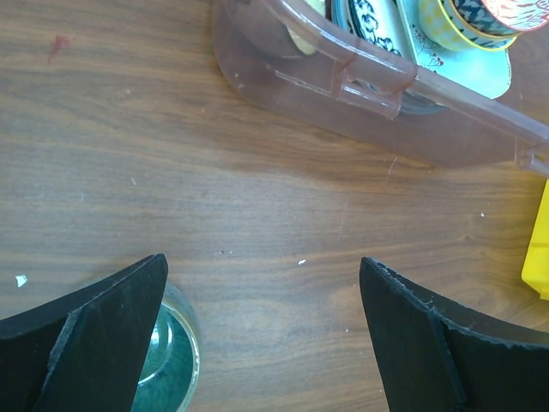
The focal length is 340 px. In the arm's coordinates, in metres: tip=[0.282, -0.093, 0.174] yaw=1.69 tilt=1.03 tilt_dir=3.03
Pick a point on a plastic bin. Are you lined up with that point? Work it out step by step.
Plastic bin: pixel (353, 89)
Spot straight below the gripper: (202, 261)
Offset right in the image ≈ 0.064 m
Offset up in the image ≈ 0.105 m
Image right, in the arm's axes = (cos(yaw), sin(yaw)) = (cos(1.69), sin(1.69)) = (-0.119, 0.993)
Image up, in the arm's axes = (-sin(yaw), cos(yaw)) = (-0.993, -0.119)
Move = offset right × image right + offset up × image up = 0.064 × (-0.119, 0.993) + 0.105 × (-0.993, -0.119) = (-0.112, 0.051) m
New position = tip + move = (0.282, -0.093) + (-0.112, 0.051) = (0.170, -0.042) m
Distance to move = √((-0.112)² + 0.051²) = 0.123 m
Lined up (within 0.02 m)? 0.123 ≥ 0.02, so no
